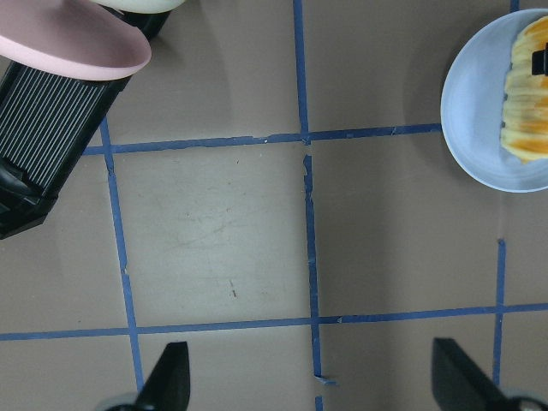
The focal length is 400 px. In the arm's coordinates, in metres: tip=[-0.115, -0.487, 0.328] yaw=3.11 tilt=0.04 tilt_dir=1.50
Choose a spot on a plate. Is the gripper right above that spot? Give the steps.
Plate: at (473, 96)
Going straight down, the gripper lands at: (288, 212)
Gap right in the picture: about 0.218 m
Gap up in the picture: about 0.134 m
Picture right, in the arm's axes = (cos(yaw), sin(yaw)) = (cos(3.11), sin(3.11)) = (-1.000, 0.032)
Picture up, in the arm's axes = (-sin(yaw), cos(yaw)) = (-0.032, -1.000)
Move = gap right * picture right + gap up * picture up = 0.218 * (-1.000, 0.032) + 0.134 * (-0.032, -1.000) = (-0.222, -0.127) m
Target = tip + move = (-0.115, -0.487) + (-0.222, -0.127) = (-0.337, -0.614) m
Distance to move = sqrt((-0.222)^2 + (-0.127)^2) = 0.256 m
Lined up (within 0.02 m)? 0.256 >= 0.02, so no
